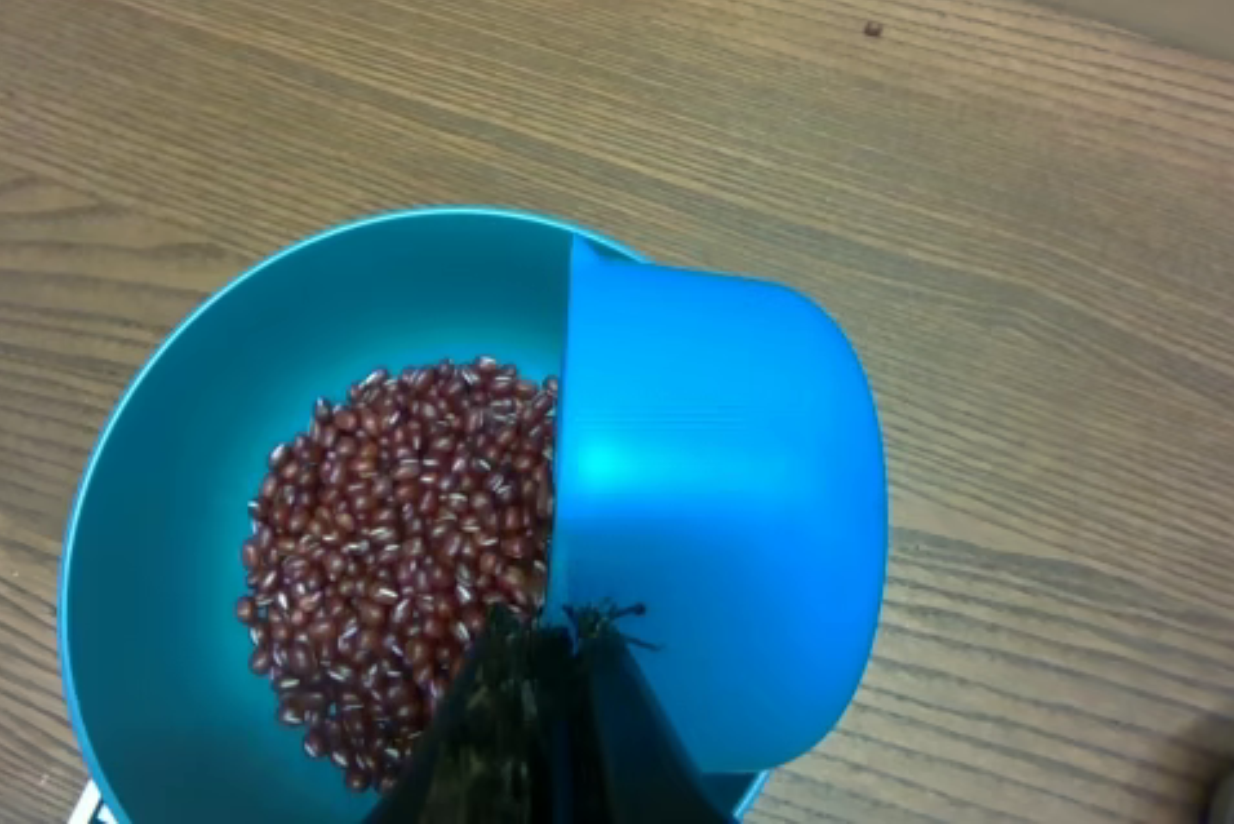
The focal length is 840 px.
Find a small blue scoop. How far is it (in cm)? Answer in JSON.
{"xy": [718, 440], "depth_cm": 10.6}
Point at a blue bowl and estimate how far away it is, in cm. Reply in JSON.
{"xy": [419, 285], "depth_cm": 23.3}
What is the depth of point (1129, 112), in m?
0.362
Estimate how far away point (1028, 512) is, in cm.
29.6
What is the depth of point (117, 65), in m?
0.351
